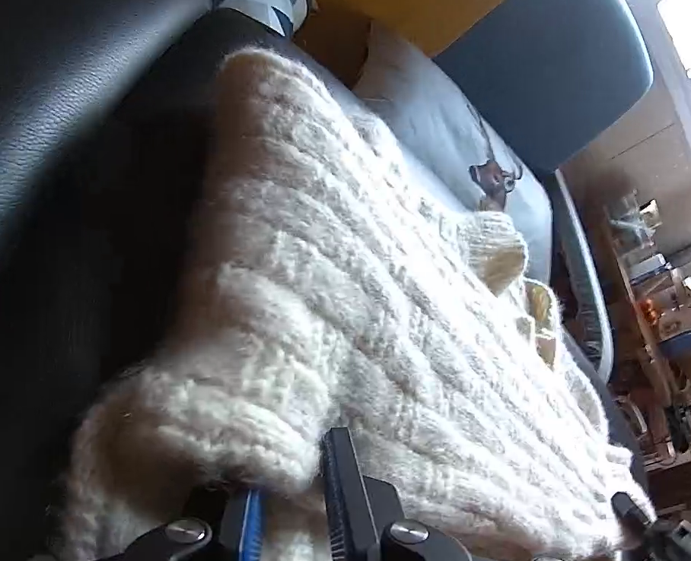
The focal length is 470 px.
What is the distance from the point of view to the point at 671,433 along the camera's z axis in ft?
4.747

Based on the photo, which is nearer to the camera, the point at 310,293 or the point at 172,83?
the point at 310,293

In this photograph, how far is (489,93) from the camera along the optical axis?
796 mm

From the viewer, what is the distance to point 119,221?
5.69 inches

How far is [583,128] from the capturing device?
2.810 ft

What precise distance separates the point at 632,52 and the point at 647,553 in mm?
897

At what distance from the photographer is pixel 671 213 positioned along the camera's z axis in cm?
131.9

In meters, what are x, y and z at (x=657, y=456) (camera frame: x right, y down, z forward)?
(1.262, 0.656, 1.464)

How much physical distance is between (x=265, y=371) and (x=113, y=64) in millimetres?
152

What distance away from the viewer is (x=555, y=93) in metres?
0.801

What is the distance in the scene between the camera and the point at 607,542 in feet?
0.849

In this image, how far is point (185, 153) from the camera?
176 mm

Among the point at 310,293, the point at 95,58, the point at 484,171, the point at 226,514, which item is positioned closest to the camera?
the point at 226,514

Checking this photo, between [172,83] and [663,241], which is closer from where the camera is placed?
[172,83]

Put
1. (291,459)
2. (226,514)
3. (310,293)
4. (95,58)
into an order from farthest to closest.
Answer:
(95,58)
(310,293)
(291,459)
(226,514)

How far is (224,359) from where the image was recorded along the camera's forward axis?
0.363 ft

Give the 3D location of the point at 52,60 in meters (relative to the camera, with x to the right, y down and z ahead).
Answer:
(-0.113, -0.091, 0.145)

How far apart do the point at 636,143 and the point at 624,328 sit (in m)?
0.546

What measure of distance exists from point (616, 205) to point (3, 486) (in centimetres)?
147.6

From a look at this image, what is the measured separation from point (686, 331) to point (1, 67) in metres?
1.832

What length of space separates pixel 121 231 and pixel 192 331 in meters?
0.054

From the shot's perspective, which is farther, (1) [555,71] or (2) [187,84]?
(1) [555,71]

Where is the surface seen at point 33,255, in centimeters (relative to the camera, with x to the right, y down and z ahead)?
(-9.3, -0.9, 11.8)
